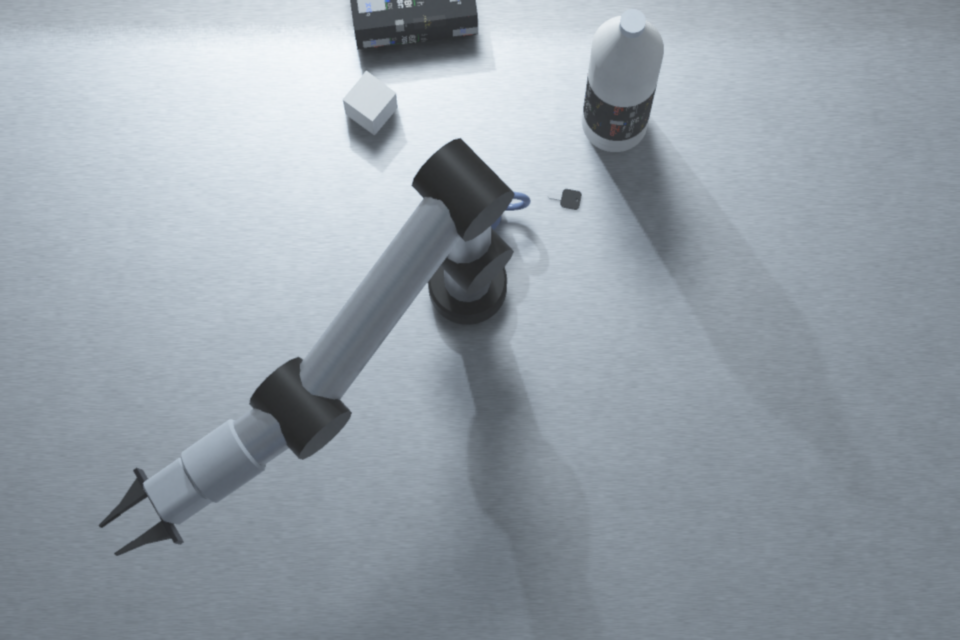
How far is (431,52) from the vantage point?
2513mm

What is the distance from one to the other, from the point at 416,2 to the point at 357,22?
0.270 ft

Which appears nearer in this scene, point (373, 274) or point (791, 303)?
point (373, 274)

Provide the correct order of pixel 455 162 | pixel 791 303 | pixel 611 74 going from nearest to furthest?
1. pixel 455 162
2. pixel 611 74
3. pixel 791 303

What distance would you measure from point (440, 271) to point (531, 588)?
0.417 metres

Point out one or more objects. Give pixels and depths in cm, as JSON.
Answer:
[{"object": "cube", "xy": [370, 103], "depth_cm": 243.8}]

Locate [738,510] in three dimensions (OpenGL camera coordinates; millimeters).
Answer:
(323, -238, -2342)

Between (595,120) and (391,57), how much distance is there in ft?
1.000

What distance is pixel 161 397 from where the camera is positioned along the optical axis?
93.78 inches

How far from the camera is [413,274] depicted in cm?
203.8

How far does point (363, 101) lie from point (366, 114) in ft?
0.061

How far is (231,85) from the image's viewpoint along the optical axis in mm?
2500

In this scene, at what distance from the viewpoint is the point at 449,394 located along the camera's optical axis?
238.3 cm

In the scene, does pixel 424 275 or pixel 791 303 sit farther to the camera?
pixel 791 303

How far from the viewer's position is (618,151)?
2471mm

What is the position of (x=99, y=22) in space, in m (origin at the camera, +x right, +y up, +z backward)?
(-0.513, 0.401, -2.525)

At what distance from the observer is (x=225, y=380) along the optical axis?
7.835 ft

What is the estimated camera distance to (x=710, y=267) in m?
2.429
